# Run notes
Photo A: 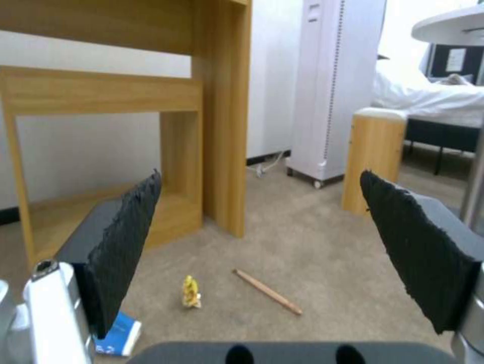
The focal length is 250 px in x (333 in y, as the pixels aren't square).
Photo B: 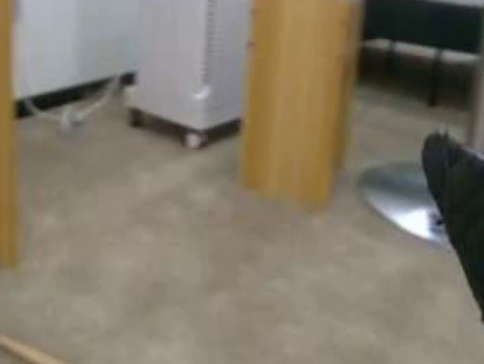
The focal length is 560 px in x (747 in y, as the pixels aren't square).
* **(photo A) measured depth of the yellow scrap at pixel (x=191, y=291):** 728 mm.
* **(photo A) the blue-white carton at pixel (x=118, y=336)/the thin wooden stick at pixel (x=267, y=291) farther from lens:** The thin wooden stick.
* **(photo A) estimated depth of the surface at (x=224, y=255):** 928 mm.
